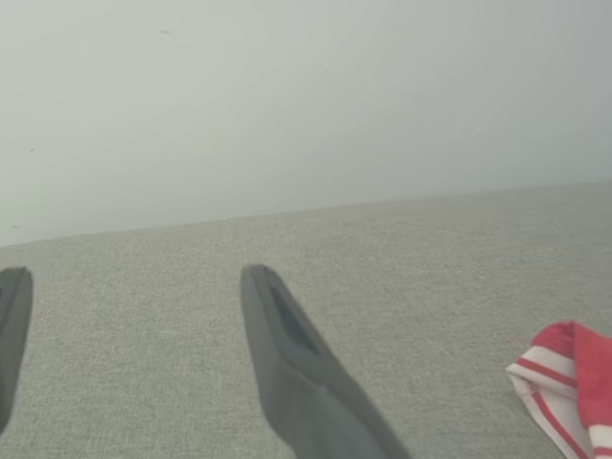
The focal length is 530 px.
Question: Need depth of the spot at <227, 186> from the camera. I need it in centimetres.
Answer: The depth at the spot at <227, 186> is 71.5cm.

Question: Would you say the spot at <94, 368> is behind the spot at <22, 106>, depth-wise, from the camera's view? (Y/N)
Answer: N.

Question: Checking: how far is the spot at <590, 230> from my camera right now? I need it in centimetres.
Answer: From the viewpoint of this photo, the spot at <590, 230> is 43.2cm away.

Question: Guess how far the spot at <566, 113> is from the lens. I need it in centimetres.
Answer: The camera is separated from the spot at <566, 113> by 71.2cm.

Question: the spot at <439, 132> further than 36cm from cam
(Y/N)
Answer: Y.

Question: The spot at <594, 342> is how far from the camera? I need it in centimetres.
Answer: The distance from the camera to the spot at <594, 342> is 26.5cm.

Question: What's the distance between the spot at <590, 230> and the spot at <439, 132>? I need it in centimetres.
Answer: The spot at <590, 230> and the spot at <439, 132> sit about 30.3cm from each other.

